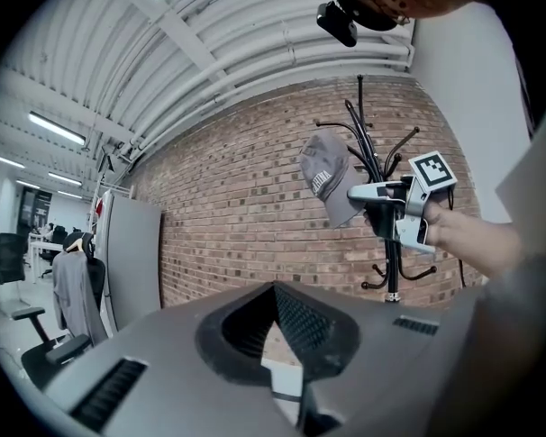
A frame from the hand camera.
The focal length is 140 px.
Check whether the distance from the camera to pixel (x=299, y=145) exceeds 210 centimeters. Nope.
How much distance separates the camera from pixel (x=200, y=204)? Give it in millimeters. 1083 millimeters.
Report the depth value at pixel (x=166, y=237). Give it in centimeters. 120.4 centimeters.
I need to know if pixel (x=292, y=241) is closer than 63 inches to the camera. Yep.
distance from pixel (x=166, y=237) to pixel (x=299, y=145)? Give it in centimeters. 151.5 centimeters.
